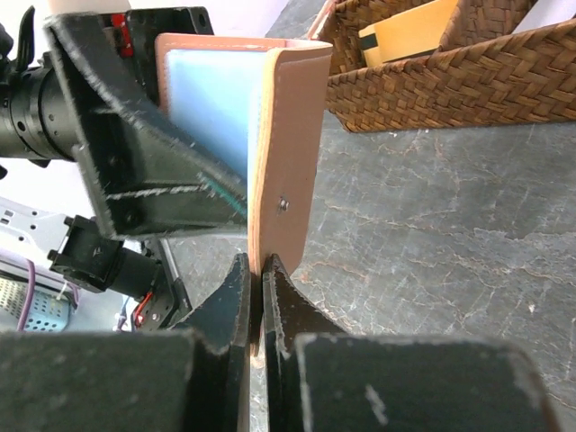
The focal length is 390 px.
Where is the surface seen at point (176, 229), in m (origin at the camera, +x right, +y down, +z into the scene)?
(-0.054, 0.007, 0.185)

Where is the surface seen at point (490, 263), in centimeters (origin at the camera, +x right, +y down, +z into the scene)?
(12.4, 2.9, 24.6)

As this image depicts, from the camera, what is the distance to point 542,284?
0.727ft

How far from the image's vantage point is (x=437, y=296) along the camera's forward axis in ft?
0.854

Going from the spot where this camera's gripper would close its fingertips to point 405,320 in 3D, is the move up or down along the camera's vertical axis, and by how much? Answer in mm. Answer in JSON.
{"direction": "down", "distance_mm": 54}

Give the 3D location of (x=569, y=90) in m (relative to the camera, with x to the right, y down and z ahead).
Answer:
(0.157, -0.070, 0.227)

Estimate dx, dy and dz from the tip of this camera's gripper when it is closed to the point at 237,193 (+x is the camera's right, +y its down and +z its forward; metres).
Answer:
(-0.010, -0.027, 0.015)

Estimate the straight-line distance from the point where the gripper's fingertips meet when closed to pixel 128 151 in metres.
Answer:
0.082

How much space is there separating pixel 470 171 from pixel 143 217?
0.225 meters

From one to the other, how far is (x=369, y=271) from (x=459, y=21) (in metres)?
0.182

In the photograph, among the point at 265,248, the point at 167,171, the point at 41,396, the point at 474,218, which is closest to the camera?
the point at 41,396

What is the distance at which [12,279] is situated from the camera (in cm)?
76.2

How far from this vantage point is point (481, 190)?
0.272 m

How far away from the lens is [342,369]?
0.106 ft

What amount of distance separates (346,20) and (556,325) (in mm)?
318

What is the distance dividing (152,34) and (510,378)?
0.208 m

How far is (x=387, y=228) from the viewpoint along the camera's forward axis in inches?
12.41

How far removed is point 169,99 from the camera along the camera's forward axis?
164mm

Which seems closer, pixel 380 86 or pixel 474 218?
pixel 474 218

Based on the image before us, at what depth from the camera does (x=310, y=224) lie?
1.257 ft

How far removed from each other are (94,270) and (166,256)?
0.125 meters

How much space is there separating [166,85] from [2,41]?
11.6 centimetres

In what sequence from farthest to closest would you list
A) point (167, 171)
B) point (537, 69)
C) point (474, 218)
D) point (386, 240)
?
point (386, 240) > point (474, 218) > point (537, 69) > point (167, 171)

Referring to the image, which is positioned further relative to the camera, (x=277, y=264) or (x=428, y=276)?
(x=428, y=276)

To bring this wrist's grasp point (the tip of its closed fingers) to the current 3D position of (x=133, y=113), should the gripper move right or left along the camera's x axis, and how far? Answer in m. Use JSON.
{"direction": "left", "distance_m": 0.051}

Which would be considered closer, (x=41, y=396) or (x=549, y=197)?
(x=41, y=396)

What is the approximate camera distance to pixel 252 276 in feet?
0.393
